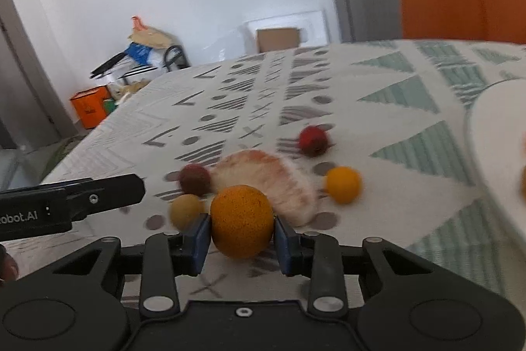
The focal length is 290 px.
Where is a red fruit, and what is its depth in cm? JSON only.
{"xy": [314, 142], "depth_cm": 20.8}
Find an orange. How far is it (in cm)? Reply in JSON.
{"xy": [241, 212], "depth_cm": 12.3}
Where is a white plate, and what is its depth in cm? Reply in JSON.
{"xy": [491, 125], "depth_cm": 14.5}
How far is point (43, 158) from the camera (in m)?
2.242
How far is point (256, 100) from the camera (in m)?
0.312
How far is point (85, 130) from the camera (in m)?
2.394
